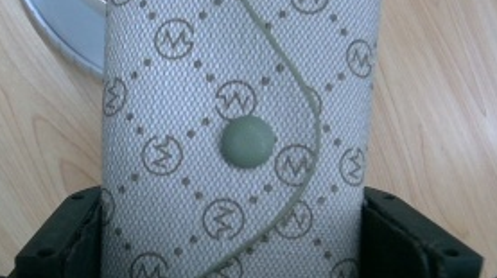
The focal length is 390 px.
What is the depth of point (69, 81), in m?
0.221
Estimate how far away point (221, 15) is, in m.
0.077
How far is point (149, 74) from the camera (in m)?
0.078
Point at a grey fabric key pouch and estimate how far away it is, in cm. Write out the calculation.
Location: (241, 47)
Edges: (104, 157), (364, 159)
Apparent span = √((364 - 104)² + (159 - 157)²) = 260 px
Real span ≈ 5.5 cm
Depth = focal length · real span / apparent span = 390 · 5.5 / 260 = 8.2 cm
